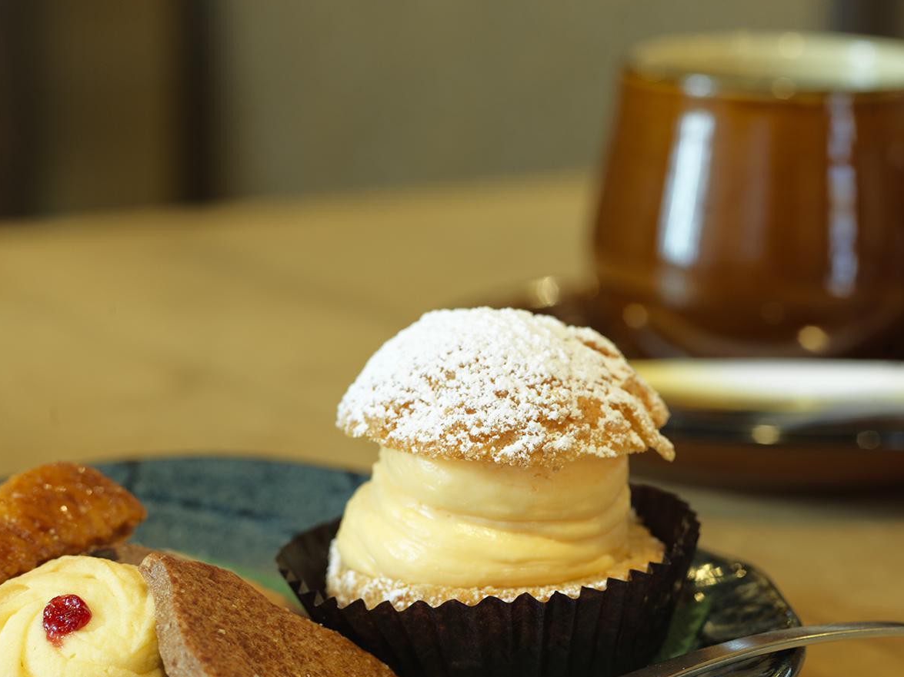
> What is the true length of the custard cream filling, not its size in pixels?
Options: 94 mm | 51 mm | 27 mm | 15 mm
51 mm
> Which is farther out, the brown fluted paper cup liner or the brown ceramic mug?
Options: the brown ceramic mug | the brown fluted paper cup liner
the brown ceramic mug
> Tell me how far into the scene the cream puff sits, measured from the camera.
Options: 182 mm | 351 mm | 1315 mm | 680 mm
351 mm
